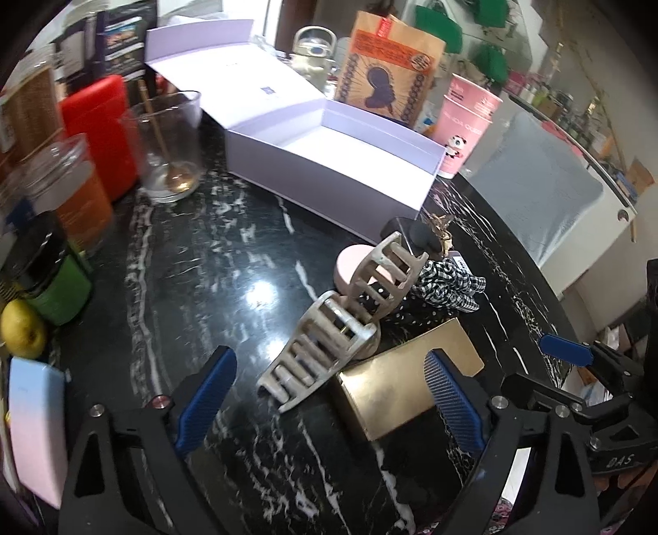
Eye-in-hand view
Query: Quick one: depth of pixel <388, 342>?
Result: approx. 18.9 cm
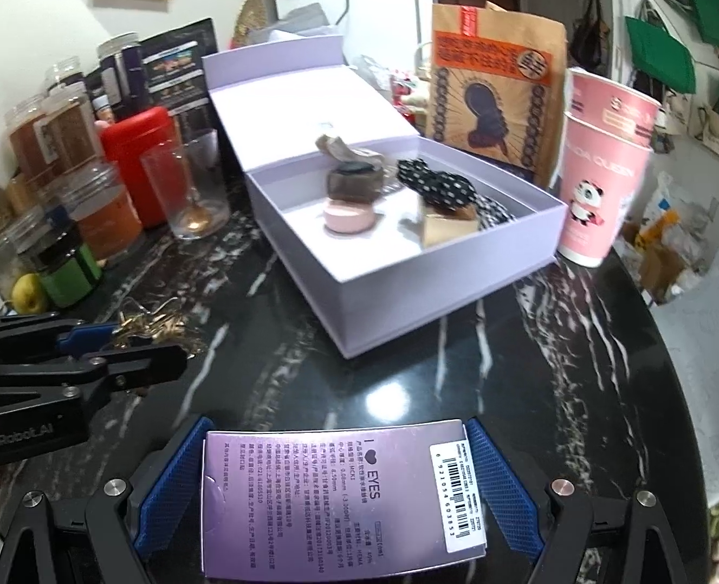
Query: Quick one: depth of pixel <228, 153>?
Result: approx. 46.8 cm
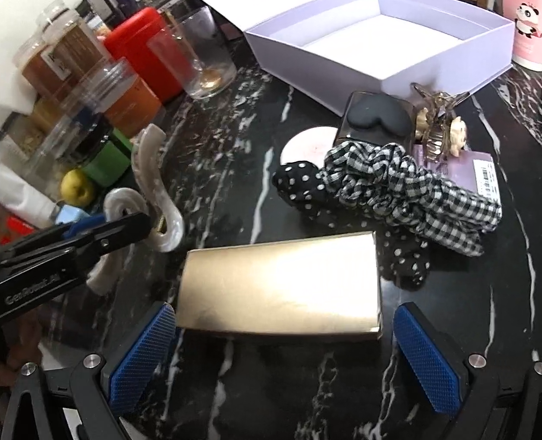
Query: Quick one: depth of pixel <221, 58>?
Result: approx. 28.1 cm
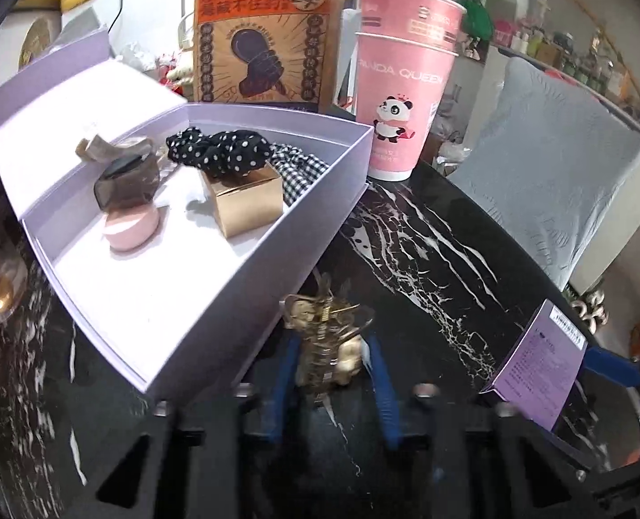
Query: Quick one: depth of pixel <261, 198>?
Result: approx. 17.1 cm
